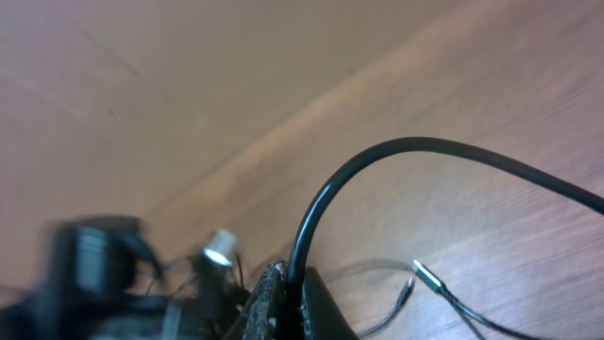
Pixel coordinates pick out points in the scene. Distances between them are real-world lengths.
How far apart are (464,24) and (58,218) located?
3.140 ft

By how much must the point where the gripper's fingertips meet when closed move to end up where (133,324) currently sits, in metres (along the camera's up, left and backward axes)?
(-0.090, 0.133, -0.149)

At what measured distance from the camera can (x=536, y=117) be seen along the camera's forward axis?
381mm

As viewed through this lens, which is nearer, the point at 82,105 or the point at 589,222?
the point at 589,222

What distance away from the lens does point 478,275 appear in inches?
13.33

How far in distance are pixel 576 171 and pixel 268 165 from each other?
46.2 centimetres

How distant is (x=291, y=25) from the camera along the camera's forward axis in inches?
20.13

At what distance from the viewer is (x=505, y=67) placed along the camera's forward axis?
1.429ft

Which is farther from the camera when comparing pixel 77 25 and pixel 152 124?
pixel 152 124

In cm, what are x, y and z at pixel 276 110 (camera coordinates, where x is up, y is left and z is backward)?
(12.0, 4.6, -63.1)

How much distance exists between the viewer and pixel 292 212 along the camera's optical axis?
20.63 inches

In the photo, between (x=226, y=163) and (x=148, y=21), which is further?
(x=226, y=163)

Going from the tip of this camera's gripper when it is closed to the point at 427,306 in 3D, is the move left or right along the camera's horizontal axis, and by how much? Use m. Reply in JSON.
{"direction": "right", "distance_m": 0.149}

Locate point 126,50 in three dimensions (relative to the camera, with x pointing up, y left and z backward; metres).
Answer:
(0.188, 0.276, -0.485)

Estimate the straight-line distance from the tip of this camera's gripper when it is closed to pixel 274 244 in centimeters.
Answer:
43.3

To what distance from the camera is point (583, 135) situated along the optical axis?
1.133ft

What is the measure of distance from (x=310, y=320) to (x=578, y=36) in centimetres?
53.7

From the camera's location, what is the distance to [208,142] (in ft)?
2.142

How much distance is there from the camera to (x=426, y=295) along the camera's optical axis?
1.172 ft

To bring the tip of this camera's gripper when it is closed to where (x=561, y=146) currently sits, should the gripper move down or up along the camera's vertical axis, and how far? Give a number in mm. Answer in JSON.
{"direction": "up", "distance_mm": 60}

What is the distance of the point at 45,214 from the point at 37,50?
0.430 m

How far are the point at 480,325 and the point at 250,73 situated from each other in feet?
1.642

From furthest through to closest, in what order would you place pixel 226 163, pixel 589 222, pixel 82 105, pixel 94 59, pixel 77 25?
pixel 226 163
pixel 82 105
pixel 94 59
pixel 77 25
pixel 589 222

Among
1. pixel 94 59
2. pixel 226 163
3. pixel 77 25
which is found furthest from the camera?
pixel 226 163

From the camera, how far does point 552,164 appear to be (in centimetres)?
34.8

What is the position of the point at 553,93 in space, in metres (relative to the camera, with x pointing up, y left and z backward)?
(0.095, -0.321, -0.383)

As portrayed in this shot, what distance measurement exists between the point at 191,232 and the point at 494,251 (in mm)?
547
